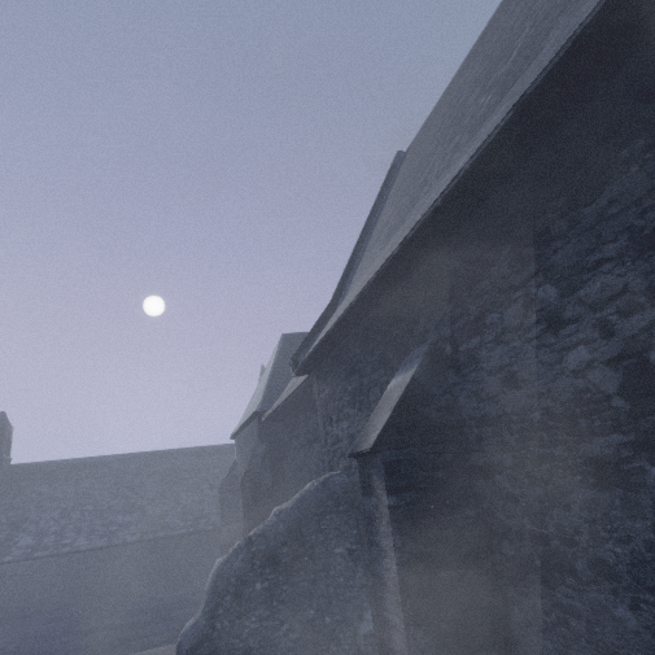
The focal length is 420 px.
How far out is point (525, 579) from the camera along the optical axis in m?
3.79

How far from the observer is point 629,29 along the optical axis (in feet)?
9.01

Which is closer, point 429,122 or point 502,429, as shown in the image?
point 502,429

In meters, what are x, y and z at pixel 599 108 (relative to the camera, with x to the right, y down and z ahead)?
(1.93, -1.56, 3.11)

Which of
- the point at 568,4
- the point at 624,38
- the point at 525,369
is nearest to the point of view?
the point at 624,38

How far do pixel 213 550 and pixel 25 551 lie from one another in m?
11.1

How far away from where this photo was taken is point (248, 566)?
6.52 metres

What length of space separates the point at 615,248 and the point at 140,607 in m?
25.7

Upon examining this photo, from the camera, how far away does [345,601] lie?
6.67 metres

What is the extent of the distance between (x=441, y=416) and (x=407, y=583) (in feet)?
5.40

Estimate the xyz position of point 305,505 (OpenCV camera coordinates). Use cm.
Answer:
(-40, 307, 713)

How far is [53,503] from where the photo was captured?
27.1m

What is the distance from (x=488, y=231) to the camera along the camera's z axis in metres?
4.15

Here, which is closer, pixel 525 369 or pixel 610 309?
pixel 610 309

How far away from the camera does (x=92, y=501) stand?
2781 cm

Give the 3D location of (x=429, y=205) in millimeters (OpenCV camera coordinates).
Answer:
(1021, -1233, 4287)

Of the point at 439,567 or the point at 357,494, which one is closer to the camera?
the point at 439,567

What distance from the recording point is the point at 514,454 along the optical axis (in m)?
3.89

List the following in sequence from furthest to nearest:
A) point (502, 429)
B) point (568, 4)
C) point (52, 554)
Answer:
1. point (52, 554)
2. point (568, 4)
3. point (502, 429)

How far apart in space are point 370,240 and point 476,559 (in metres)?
7.57

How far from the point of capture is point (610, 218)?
3049 mm

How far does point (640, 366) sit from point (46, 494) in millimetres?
35029

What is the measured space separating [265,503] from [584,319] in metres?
14.1
